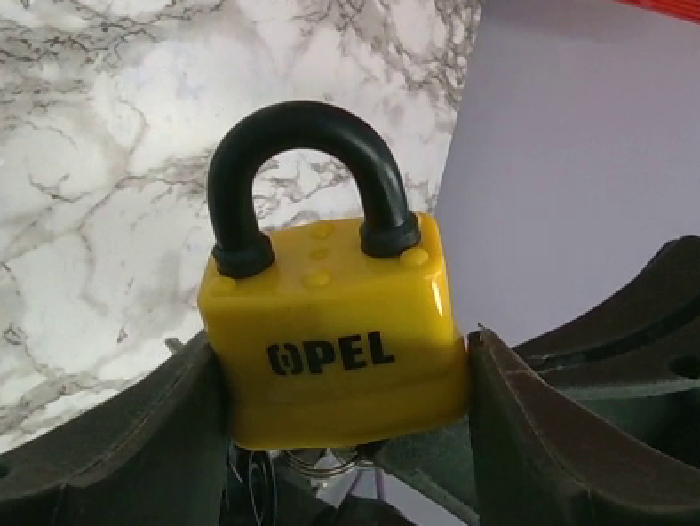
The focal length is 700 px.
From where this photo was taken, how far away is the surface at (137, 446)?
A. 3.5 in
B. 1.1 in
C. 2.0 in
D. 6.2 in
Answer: A
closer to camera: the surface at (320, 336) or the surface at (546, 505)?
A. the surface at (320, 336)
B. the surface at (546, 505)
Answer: B
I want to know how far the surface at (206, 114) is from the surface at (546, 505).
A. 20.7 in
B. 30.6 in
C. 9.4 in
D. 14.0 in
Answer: D
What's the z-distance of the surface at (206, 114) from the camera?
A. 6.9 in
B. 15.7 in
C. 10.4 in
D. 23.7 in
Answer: B
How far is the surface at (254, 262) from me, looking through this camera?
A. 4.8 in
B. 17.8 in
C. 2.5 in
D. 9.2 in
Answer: A
